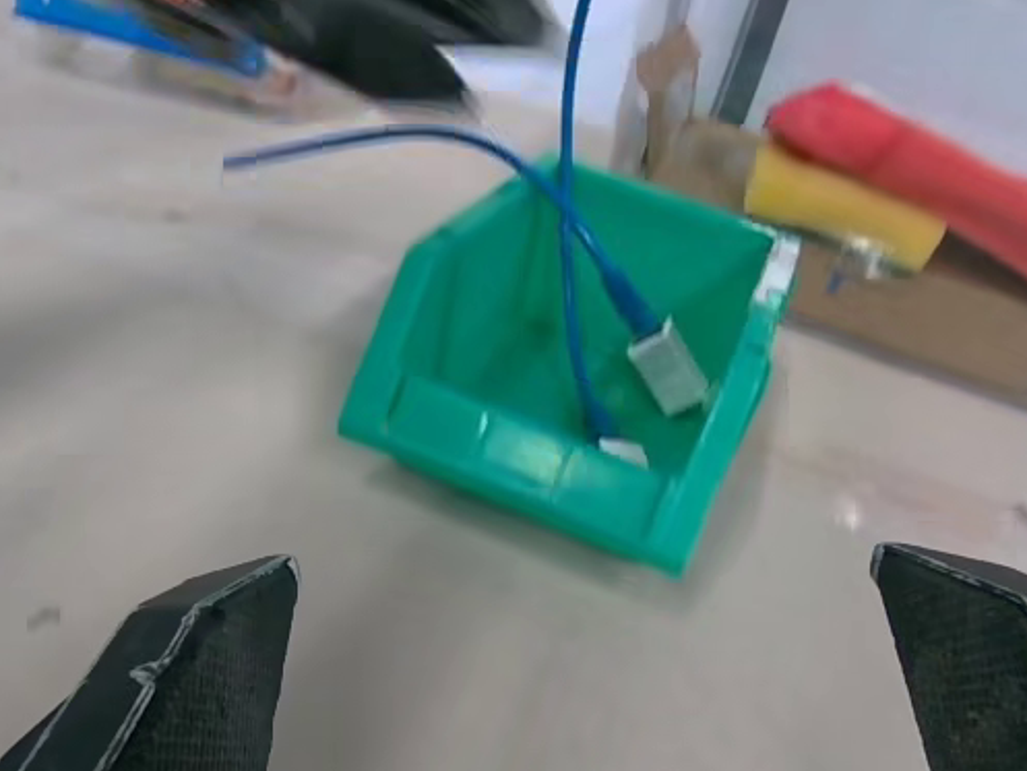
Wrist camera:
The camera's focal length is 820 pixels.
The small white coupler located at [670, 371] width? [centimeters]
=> 2.1 centimeters
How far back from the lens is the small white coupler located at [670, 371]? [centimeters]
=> 32.3 centimeters
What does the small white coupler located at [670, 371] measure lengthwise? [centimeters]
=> 3.4 centimeters
